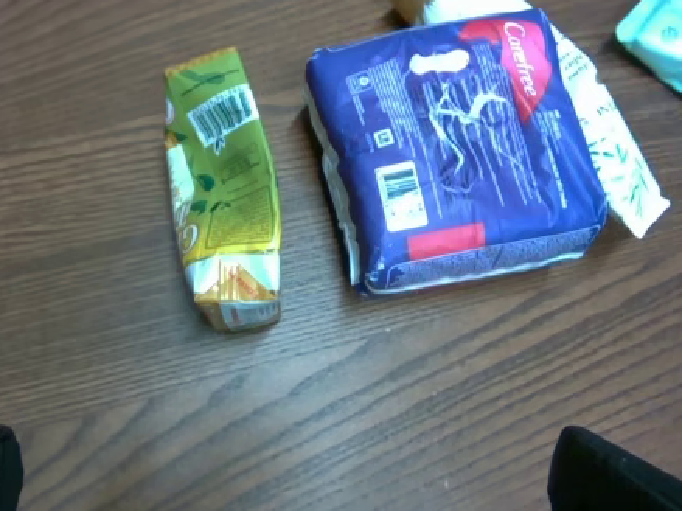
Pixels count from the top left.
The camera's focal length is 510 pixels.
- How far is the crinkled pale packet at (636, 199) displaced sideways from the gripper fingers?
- Right 19.2 cm.
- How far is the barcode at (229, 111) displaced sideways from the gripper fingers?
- Left 2.3 cm.
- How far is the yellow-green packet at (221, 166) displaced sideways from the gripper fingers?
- Left 2.7 cm.
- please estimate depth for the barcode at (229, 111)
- Roughly 24.3 cm.
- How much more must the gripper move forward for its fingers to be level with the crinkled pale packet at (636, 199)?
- Roughly 18.7 cm.
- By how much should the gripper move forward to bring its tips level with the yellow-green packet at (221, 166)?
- Roughly 17.7 cm.
